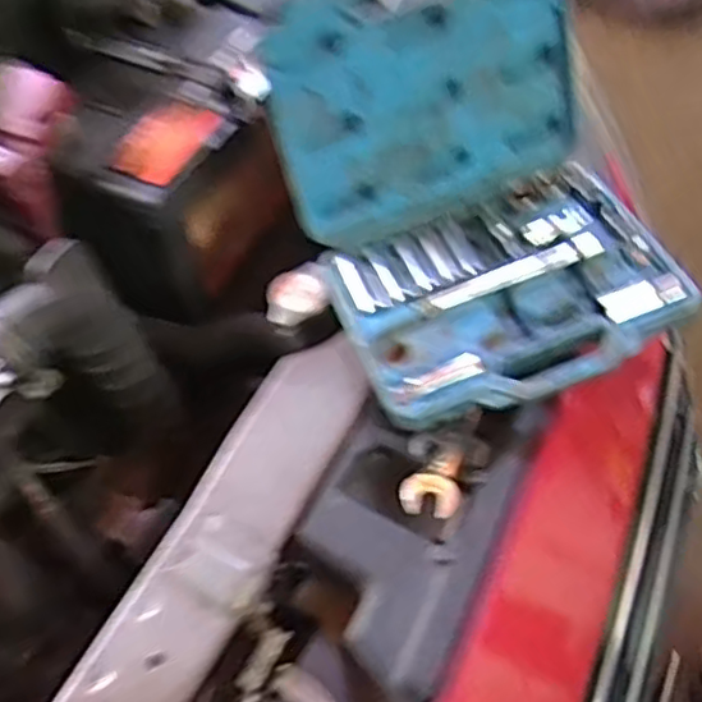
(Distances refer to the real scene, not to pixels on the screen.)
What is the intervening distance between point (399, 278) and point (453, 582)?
0.233 meters

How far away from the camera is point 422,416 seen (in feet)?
1.799

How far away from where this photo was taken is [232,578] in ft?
1.689

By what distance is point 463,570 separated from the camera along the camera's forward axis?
51.9 centimetres

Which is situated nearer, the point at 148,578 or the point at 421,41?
the point at 148,578

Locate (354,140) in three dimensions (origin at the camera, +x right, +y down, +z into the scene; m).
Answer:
(0.003, -0.163, 0.607)

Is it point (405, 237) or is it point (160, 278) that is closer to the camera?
point (405, 237)

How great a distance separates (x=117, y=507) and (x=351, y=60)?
425 millimetres

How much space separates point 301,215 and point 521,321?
0.191 meters

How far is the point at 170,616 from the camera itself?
0.503 m

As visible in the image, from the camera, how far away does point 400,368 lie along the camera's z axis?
1.895 ft

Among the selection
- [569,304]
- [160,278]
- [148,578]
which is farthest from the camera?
[160,278]

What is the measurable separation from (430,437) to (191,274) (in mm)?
288

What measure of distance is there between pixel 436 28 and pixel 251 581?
1.372 feet

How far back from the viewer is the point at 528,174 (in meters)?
0.655

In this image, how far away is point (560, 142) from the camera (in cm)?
65.3

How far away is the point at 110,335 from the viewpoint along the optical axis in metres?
0.635

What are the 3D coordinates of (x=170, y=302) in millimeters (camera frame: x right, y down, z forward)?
(-172, -46, 752)

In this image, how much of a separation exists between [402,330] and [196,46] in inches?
14.60

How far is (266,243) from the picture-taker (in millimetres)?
785

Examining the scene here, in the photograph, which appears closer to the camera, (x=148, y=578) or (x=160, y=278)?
(x=148, y=578)

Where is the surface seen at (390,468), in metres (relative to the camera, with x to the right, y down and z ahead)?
(0.029, 0.084, 0.565)

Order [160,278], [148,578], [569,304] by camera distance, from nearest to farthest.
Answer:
[148,578] → [569,304] → [160,278]
